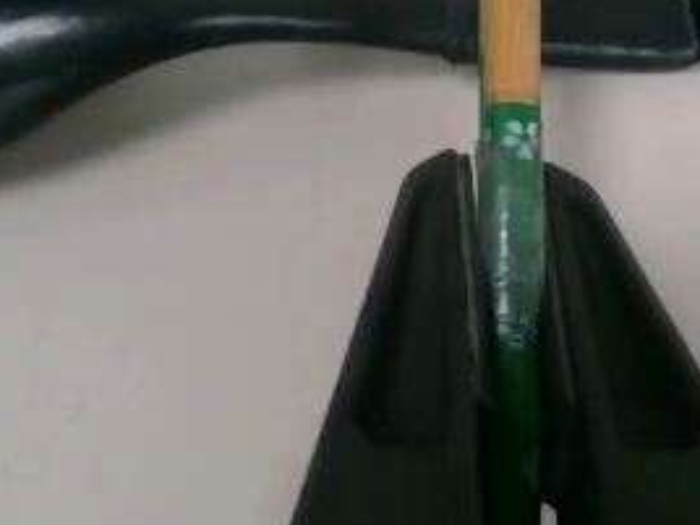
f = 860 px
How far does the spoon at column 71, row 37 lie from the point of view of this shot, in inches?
The spoon at column 71, row 37 sits about 6 in away.
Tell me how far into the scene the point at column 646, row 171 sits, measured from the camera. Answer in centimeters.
Estimated at 18 cm.
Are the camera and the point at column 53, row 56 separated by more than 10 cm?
yes
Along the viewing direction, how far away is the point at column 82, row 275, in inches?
It's roughly 7 in from the lens.
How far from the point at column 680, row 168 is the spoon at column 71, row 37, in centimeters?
Roughly 12 cm in a straight line.
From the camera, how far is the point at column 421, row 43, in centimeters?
The point at column 421, row 43 sits about 16 cm away.
